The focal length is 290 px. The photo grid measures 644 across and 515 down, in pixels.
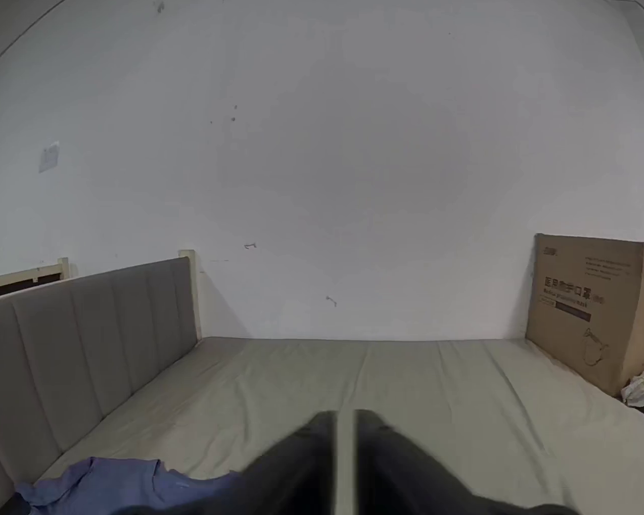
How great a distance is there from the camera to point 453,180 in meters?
1.08

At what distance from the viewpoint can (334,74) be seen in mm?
1079

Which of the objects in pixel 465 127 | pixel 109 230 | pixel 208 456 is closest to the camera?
pixel 208 456

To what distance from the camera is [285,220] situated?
113.9 cm

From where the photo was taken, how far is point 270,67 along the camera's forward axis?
1.09 m

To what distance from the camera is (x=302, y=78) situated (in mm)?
1089

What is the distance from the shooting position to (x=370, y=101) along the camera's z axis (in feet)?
3.54

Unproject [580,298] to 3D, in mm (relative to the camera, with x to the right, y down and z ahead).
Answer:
(943, 117, 762)

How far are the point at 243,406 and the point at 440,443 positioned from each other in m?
0.48

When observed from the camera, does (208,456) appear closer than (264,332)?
Yes

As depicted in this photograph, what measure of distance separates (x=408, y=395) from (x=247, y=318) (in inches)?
29.37

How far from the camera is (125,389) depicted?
0.63 metres

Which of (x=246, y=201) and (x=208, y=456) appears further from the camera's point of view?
(x=246, y=201)

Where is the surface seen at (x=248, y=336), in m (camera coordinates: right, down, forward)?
(-0.320, 0.336, 1.187)

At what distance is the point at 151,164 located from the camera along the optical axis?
1.16m

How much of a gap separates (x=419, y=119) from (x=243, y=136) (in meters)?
0.72

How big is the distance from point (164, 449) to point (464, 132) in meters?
1.45

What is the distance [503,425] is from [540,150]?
1202 mm

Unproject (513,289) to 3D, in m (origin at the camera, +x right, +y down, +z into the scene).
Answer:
(0.856, 0.121, 1.094)

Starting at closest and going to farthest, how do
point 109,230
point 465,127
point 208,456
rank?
point 208,456 < point 465,127 < point 109,230

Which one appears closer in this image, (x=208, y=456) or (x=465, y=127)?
(x=208, y=456)

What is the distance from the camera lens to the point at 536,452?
39.0 centimetres

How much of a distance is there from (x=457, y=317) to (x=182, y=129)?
146.5 centimetres
